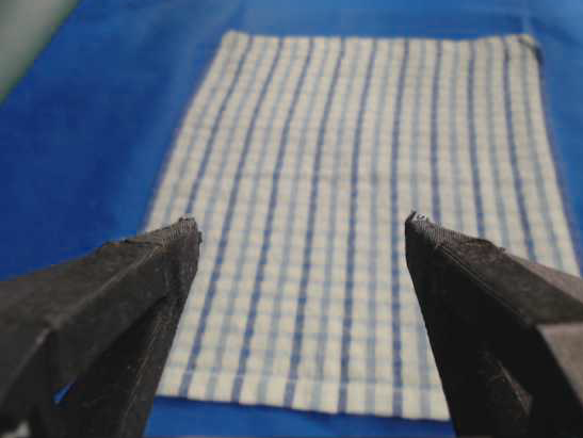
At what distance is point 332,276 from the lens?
0.405m

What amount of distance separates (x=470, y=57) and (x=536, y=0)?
0.423 ft

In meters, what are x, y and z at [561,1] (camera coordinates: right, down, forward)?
(0.258, -0.208, 0.641)

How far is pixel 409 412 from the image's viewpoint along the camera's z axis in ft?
1.104

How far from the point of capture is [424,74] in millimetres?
561

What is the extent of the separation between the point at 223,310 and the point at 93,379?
10.27 inches

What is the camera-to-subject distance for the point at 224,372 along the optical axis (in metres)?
0.361

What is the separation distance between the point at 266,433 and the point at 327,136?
0.241 m

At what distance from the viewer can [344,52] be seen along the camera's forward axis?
593mm

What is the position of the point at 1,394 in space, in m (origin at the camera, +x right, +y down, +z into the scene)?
(-0.038, 0.023, 0.090)

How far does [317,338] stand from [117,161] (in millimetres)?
218

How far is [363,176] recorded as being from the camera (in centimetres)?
47.0

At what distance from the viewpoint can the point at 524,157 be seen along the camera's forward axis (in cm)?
47.5

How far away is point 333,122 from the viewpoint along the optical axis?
519 mm

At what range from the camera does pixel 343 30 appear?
2.046 feet

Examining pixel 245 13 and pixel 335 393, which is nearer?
pixel 335 393

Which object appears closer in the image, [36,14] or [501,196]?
[501,196]

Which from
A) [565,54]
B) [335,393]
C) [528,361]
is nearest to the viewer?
[528,361]

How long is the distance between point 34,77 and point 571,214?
17.86 inches

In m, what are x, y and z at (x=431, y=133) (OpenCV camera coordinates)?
(0.103, -0.063, 0.501)

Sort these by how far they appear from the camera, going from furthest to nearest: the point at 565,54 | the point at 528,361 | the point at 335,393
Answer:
1. the point at 565,54
2. the point at 335,393
3. the point at 528,361

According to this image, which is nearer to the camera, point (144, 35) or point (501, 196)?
point (501, 196)

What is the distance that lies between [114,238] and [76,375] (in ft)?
1.155
